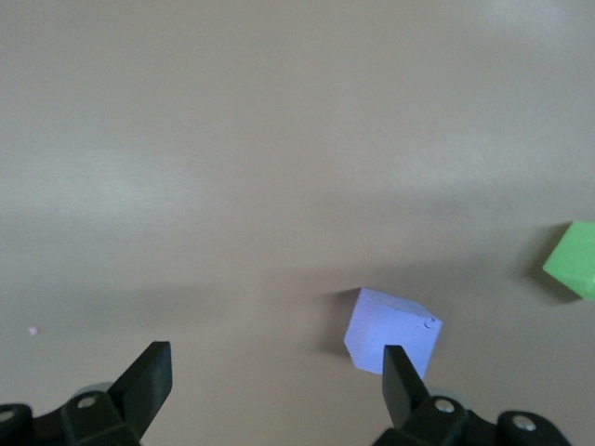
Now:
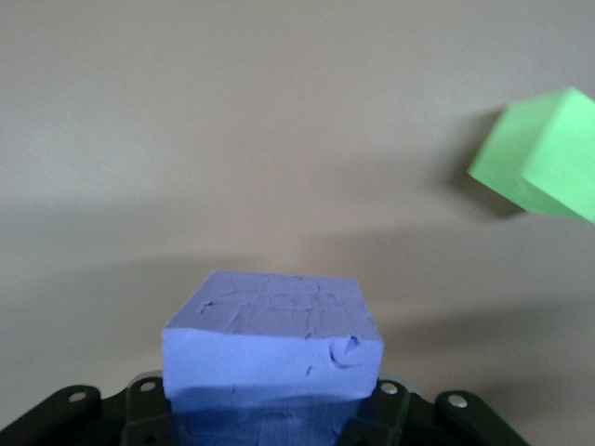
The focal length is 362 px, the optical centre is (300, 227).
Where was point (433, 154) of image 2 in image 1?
[517, 252]
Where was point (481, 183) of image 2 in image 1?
[553, 278]
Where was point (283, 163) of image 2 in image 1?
[410, 251]
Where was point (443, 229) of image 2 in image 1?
[521, 308]
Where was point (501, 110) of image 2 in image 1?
[569, 225]
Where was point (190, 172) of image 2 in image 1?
[343, 252]
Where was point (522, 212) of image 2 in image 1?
[580, 300]
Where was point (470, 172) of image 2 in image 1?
[545, 268]
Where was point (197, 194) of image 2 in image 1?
[346, 269]
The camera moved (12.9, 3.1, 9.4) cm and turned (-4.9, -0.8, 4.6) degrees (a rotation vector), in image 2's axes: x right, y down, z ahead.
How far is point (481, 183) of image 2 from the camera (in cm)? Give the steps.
Same point in image 1: (553, 278)
Lens distortion: small
With the camera's turn undone = (553, 278) rotated by (4.9, 0.8, -4.6) degrees = (561, 226)
Disparity in x = 561 - 481 = 80 px
Pixels from centre = 561 - 300 = 261 px
Depth = (focal length * move right - pixels from centre * move ahead) / disparity = (362 * 12.9 - 261 * 9.4) / 80 = (4669.8 - 2453.4) / 80 = 2216.4 / 80 = 27.7 cm
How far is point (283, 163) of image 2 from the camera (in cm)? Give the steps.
Same point in image 1: (410, 251)
Lens distortion: small
With the camera's turn undone = (410, 251) rotated by (4.9, 0.8, -4.6) degrees = (416, 211)
Disparity in x = 416 - 283 = 133 px
Pixels from centre = 416 - 300 = 116 px
Depth = (focal length * move right - pixels from centre * move ahead) / disparity = (362 * 12.9 - 116 * 9.4) / 133 = (4669.8 - 1090.4) / 133 = 3579.4 / 133 = 26.9 cm
